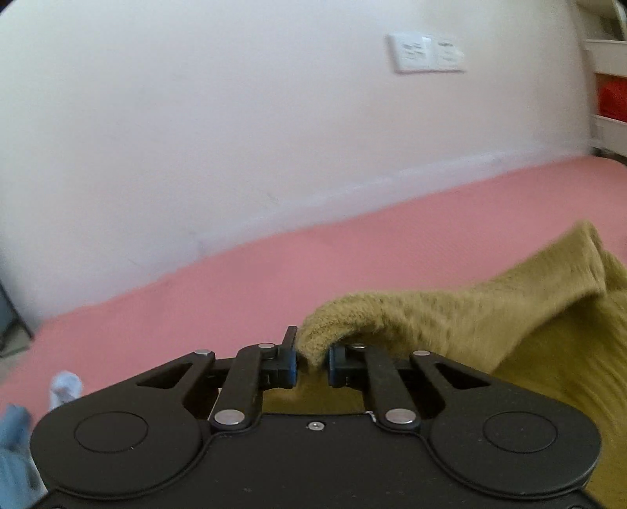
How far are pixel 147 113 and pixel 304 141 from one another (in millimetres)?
316

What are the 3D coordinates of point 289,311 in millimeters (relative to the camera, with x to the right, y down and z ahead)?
(-38, 60, 375)

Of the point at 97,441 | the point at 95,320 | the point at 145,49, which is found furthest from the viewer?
the point at 95,320

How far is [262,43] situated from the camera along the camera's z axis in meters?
0.42

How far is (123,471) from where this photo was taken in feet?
0.12

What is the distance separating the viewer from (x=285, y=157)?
0.54 metres

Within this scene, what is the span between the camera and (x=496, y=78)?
0.51 m

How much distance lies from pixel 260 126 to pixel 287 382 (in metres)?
0.51

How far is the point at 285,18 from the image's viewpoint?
1.319 ft

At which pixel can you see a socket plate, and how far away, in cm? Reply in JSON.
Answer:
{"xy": [425, 53], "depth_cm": 47.1}

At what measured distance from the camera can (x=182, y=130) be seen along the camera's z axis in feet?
1.54

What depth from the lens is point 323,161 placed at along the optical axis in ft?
1.82

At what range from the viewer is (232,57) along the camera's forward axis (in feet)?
1.39

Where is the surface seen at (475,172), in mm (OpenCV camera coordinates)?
(373, -219, 610)

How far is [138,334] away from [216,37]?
542mm

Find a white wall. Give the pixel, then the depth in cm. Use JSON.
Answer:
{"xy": [235, 137], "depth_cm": 50.0}

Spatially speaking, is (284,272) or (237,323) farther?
(284,272)

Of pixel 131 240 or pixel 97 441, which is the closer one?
pixel 97 441

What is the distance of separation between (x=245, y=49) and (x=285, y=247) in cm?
38.7
